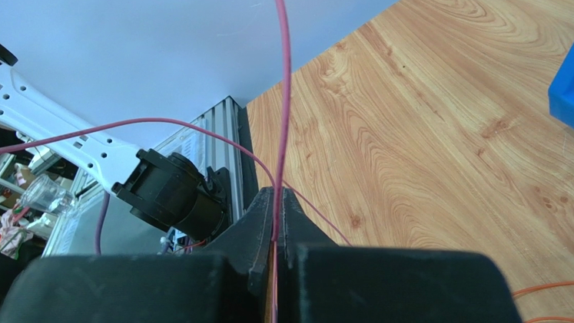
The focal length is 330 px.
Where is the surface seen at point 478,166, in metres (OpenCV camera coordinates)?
(0.184, 0.005, 0.324)

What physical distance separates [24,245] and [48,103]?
271.3cm

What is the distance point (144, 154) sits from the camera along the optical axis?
380 millimetres

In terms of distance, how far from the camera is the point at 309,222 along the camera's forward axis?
0.335ft

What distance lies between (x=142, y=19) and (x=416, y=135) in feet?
1.59

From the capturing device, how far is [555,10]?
37.5cm

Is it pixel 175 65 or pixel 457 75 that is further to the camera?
pixel 175 65

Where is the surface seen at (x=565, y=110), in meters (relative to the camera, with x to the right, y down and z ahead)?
(0.220, -0.041, 0.267)

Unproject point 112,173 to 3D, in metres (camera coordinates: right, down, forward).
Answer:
(-0.197, 0.014, 0.366)

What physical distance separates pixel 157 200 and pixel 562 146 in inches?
15.79

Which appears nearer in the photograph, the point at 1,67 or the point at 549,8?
the point at 1,67

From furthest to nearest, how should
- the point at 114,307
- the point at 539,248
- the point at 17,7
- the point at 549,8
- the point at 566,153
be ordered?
the point at 17,7 → the point at 549,8 → the point at 566,153 → the point at 539,248 → the point at 114,307

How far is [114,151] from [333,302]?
0.40 metres

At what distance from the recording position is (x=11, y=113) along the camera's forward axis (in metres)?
0.34

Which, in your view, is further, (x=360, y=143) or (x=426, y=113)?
(x=360, y=143)

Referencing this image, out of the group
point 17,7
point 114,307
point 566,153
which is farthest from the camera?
point 17,7

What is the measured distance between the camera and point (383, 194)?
1.200ft

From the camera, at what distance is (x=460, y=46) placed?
0.42m

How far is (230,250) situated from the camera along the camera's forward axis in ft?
0.26

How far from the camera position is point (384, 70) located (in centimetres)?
47.6

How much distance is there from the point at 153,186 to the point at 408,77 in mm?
353

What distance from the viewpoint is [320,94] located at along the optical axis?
529mm

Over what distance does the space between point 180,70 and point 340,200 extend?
0.43 m
